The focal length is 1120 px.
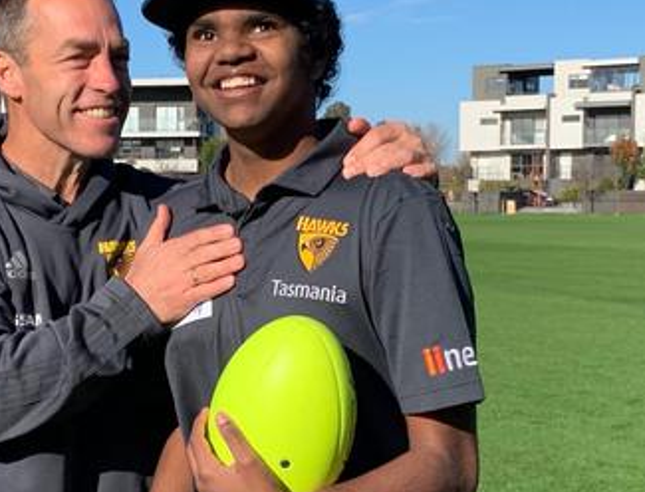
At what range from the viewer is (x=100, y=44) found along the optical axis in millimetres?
2512

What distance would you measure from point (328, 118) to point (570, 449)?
5663mm

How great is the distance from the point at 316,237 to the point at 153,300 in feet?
1.11

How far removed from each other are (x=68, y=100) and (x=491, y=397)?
283 inches

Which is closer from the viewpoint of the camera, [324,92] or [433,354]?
[433,354]

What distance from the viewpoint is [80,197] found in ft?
8.44

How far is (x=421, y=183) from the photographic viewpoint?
2.07 m

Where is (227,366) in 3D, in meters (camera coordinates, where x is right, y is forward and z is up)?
(-0.17, 2.01, -0.22)

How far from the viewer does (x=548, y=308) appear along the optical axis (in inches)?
617

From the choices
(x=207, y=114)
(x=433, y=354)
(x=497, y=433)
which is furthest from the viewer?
(x=497, y=433)

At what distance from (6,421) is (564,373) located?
29.0 ft

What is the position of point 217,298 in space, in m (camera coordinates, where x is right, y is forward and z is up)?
(-0.20, 2.11, -0.10)

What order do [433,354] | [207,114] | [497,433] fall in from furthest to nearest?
[497,433], [207,114], [433,354]

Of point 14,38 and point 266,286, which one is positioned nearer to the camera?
point 266,286

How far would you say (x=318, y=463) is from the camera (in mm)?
1868

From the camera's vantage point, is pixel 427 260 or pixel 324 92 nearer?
pixel 427 260

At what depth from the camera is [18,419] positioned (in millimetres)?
2105

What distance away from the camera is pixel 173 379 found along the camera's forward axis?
87.0 inches

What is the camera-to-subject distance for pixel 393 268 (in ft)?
6.30

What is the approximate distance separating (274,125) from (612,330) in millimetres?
11858

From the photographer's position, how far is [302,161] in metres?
2.13

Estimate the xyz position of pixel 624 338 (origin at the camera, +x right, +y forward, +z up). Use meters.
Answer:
(3.34, 12.79, -1.02)

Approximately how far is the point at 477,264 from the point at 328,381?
2268 cm
